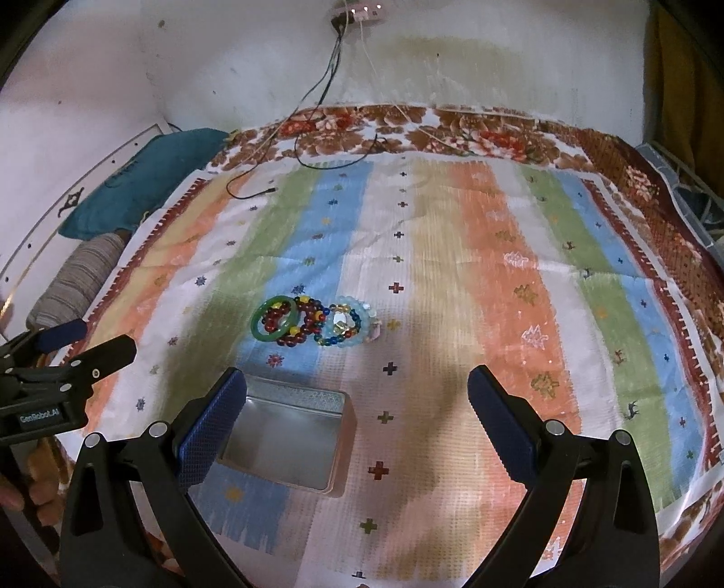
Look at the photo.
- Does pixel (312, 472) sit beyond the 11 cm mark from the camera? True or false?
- true
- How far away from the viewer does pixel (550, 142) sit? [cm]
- It's 61.6 cm away.
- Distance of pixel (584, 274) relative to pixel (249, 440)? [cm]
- Roughly 53.9 cm.
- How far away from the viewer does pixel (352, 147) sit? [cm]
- That's 72.3 cm.
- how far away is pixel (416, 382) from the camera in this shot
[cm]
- About 28.6 cm from the camera.
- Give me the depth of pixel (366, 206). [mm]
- Estimated at 518 mm.
